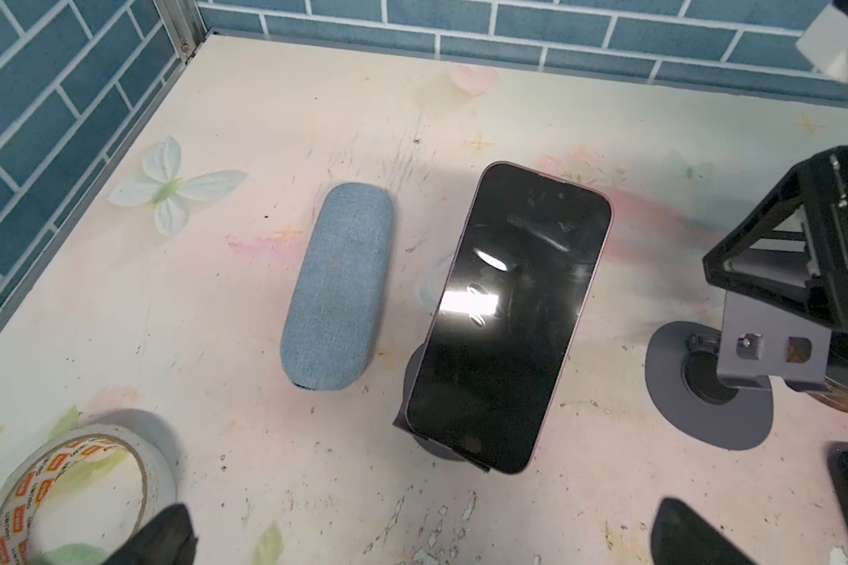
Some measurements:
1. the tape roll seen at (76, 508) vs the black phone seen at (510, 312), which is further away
the tape roll
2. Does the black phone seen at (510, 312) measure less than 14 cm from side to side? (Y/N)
Y
